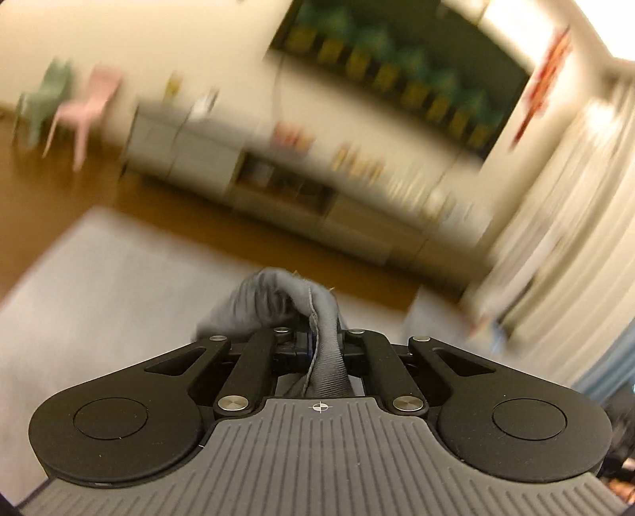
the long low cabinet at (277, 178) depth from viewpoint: 1.68 m
